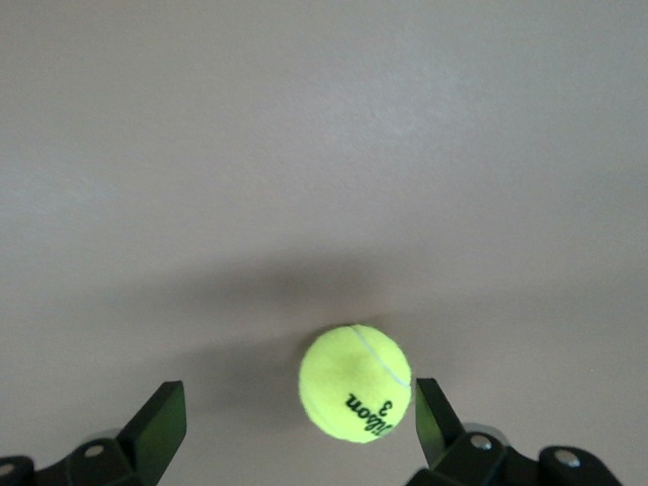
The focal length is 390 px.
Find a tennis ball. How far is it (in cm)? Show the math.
Position in the image: (354, 372)
Endpoints: (354, 325), (354, 441)
Apparent span = 441 - 325 = 116 px
Real span ≈ 6.6 cm
Distance = focal length * real span / apparent span = 390 * 6.6 / 116 = 22.2 cm
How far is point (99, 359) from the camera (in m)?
0.275
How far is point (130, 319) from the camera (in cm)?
27.1
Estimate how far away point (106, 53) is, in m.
0.248
